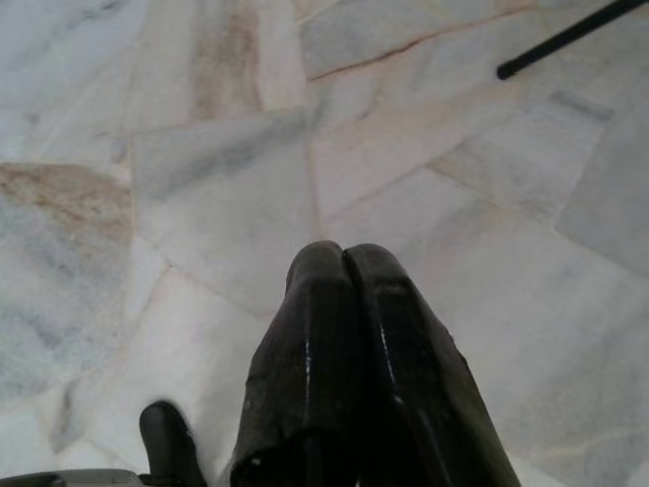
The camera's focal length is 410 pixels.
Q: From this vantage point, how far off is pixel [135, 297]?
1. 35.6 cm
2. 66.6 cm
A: 2
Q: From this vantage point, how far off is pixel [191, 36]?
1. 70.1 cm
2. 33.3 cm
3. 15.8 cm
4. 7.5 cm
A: 1
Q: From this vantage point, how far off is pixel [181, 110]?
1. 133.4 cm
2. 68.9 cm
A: 2
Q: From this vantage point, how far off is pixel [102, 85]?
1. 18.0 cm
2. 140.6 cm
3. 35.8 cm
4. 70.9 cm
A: 4
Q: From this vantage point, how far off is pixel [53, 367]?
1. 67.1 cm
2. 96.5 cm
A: 1
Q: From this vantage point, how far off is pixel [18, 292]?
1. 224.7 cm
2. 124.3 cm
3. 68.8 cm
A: 3
